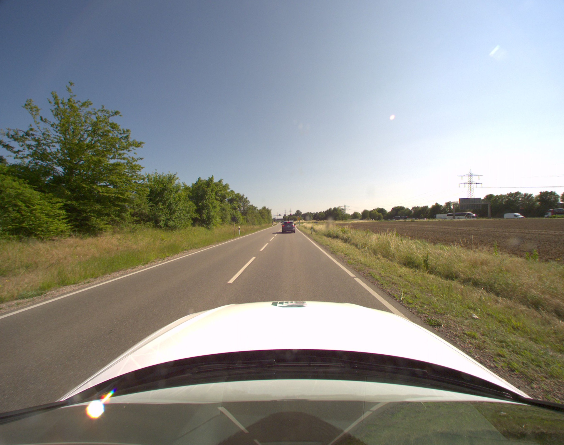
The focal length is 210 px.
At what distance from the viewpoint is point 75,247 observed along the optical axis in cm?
903

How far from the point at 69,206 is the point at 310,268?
463 inches

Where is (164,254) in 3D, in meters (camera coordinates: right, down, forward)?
(-5.86, 1.58, 10.20)

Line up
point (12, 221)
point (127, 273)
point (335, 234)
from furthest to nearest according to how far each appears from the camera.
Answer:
1. point (335, 234)
2. point (12, 221)
3. point (127, 273)

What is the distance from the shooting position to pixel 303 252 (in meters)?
10.2

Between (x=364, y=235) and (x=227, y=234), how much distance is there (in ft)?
44.1

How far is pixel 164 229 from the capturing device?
16.1 meters

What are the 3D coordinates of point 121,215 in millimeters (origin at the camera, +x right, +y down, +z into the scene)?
(-10102, -341, 12941)

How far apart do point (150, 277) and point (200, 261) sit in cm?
234

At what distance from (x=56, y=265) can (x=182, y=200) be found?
12319 millimetres

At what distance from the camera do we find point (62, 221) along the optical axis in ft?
29.3

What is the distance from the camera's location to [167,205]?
1772 cm

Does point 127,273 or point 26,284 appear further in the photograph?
point 127,273

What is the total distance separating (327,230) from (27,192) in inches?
816

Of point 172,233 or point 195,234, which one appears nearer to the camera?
point 172,233

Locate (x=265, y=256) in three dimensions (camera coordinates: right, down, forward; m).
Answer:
(-0.92, 1.55, 9.28)

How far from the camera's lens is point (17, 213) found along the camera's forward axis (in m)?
7.78

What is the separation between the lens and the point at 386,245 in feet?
31.6

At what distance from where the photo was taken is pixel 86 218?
10561 millimetres

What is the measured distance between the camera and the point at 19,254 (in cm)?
677

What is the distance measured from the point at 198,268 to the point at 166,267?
3.74 feet

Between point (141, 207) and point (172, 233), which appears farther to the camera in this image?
point (172, 233)

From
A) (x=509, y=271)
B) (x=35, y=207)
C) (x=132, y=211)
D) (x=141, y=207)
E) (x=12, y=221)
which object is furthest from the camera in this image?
(x=141, y=207)
